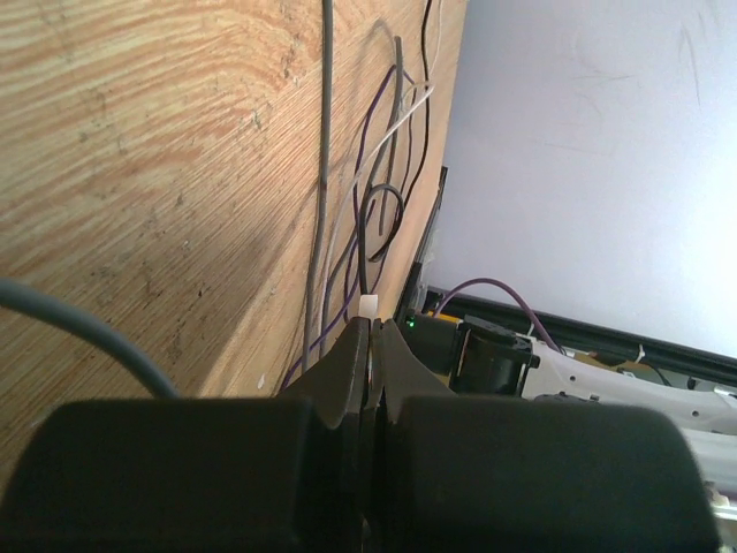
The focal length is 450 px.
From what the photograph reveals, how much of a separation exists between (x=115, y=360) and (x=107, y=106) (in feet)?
0.152

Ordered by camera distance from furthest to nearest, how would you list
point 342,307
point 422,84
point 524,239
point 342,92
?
point 524,239 > point 422,84 > point 342,307 > point 342,92

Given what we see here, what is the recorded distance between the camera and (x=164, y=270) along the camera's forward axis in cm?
9.5

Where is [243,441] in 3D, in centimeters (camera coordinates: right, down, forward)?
(-0.9, 1.2, 3.2)

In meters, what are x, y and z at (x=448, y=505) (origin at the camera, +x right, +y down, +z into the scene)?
(0.005, 0.015, 0.030)

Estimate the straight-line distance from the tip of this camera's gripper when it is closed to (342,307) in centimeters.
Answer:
10.4

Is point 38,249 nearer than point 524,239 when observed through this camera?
Yes

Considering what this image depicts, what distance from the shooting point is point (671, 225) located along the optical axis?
0.666 m

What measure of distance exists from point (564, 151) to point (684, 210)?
19.6 centimetres

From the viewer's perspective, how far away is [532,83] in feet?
1.943

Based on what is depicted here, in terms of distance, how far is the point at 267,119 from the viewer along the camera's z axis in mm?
123

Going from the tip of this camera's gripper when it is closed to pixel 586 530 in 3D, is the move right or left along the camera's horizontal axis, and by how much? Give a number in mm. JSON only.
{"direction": "right", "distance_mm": 20}

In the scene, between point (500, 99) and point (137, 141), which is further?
point (500, 99)

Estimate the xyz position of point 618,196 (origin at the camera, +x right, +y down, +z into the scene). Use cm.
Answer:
(36.8, -12.0, 66.0)

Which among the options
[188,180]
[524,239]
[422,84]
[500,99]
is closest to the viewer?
[188,180]

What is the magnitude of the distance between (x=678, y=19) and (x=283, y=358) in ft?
1.981

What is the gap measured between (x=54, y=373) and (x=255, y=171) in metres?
0.070

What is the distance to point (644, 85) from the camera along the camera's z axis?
1.839ft

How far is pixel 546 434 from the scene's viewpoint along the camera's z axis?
0.033 meters

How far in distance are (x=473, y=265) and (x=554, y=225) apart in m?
0.156

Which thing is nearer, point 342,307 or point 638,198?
point 342,307

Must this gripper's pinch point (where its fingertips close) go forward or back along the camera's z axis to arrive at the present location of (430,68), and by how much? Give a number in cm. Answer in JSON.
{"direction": "forward", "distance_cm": 19.9}

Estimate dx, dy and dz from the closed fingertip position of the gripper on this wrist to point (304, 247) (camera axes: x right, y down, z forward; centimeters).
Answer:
(-1.9, -3.0, 2.6)

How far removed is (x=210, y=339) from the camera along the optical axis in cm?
12.1

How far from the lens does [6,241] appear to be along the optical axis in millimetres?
60

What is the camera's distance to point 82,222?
2.82 inches

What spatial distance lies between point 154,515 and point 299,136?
13.2 cm
